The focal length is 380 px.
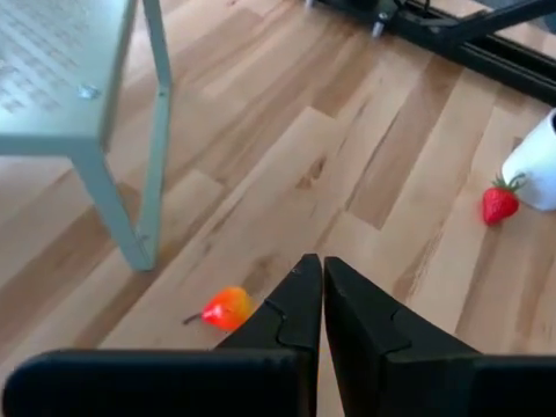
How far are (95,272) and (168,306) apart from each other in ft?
0.207

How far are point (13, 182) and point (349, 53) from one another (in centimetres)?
39.5

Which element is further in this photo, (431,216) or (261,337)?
(431,216)

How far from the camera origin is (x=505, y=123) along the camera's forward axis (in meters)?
0.443

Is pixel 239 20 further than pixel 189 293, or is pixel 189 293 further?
pixel 239 20

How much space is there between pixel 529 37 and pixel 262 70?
41.5 centimetres

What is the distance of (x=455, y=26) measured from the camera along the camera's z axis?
1.547 feet

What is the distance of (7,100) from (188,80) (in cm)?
26.3

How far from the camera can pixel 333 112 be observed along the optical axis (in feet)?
1.363

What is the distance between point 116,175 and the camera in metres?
0.337

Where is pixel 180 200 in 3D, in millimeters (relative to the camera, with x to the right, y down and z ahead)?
(-86, -7, 331)

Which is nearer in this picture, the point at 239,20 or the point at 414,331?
the point at 414,331

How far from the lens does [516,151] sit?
1.250ft

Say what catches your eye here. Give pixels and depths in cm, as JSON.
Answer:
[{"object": "perforated stand", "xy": [16, 81], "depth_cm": 17.8}]

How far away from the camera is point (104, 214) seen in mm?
218

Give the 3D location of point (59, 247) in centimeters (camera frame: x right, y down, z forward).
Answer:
(-17.1, 3.0, 29.5)

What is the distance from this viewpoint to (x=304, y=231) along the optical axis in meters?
0.329

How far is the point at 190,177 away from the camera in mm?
346
